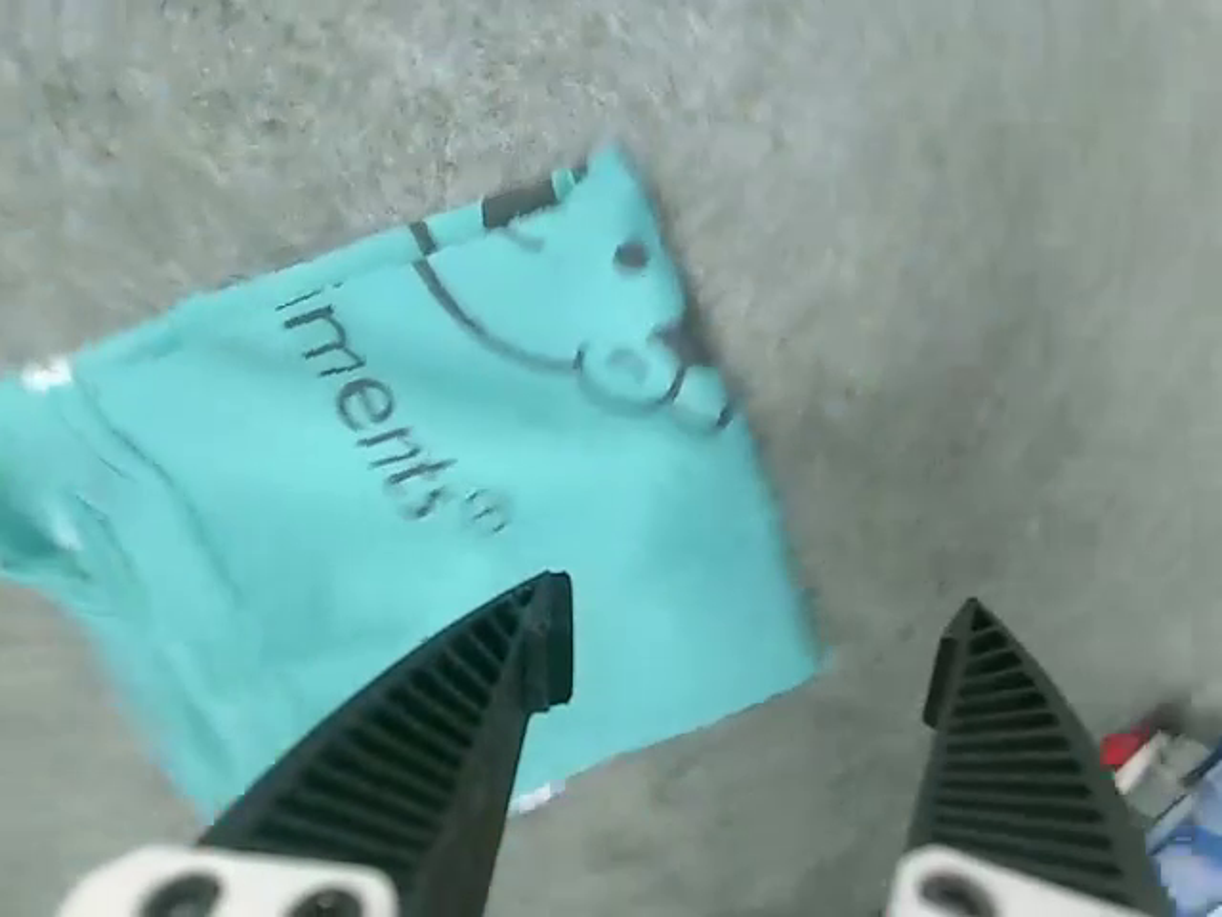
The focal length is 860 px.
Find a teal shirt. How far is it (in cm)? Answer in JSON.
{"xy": [442, 478], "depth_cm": 23.5}
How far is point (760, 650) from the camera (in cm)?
25.3
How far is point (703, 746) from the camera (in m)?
0.25
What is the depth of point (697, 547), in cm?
24.8
